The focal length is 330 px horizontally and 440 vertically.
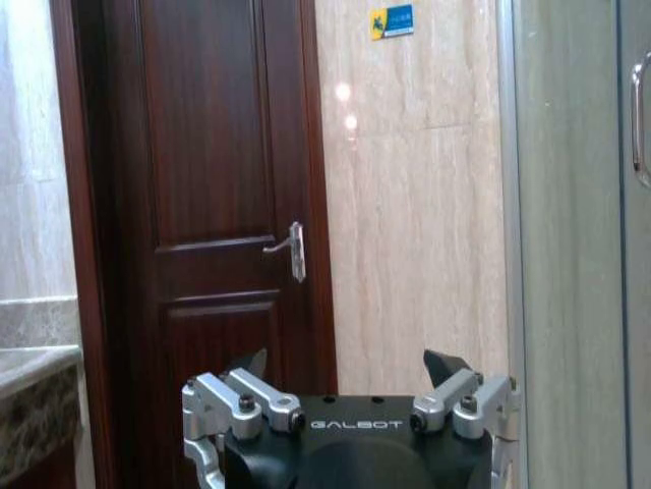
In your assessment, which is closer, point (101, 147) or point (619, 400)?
point (619, 400)

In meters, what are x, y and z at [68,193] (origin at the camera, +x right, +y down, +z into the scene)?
(-0.827, -0.125, 1.042)

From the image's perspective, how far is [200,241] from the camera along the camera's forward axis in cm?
113.7

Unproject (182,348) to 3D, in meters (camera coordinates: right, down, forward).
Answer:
(-0.521, 0.271, 1.164)

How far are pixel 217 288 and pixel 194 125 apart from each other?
1.377 feet

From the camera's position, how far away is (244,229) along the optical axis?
112.0 cm

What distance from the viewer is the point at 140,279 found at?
1.162 metres

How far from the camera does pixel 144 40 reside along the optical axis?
44.37 inches

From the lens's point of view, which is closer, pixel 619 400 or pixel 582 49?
pixel 619 400

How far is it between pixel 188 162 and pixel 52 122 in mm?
439

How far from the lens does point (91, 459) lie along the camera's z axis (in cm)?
110.9

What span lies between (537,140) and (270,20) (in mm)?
832

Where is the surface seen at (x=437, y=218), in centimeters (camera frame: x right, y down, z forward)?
(31.0, -6.0, 96.2)

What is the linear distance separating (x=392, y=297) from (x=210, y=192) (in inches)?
25.87

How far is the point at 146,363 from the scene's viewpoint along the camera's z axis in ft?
3.858

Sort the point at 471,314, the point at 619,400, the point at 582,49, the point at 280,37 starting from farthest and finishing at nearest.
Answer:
the point at 280,37
the point at 471,314
the point at 582,49
the point at 619,400

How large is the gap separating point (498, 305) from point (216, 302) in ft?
2.951

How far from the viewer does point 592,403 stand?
2.183 ft

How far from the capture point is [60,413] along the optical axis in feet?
3.358

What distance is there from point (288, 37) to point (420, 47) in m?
0.418

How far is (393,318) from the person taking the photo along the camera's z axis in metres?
0.986

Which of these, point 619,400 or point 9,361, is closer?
point 619,400

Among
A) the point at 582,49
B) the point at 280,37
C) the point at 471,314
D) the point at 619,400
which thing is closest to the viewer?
the point at 619,400
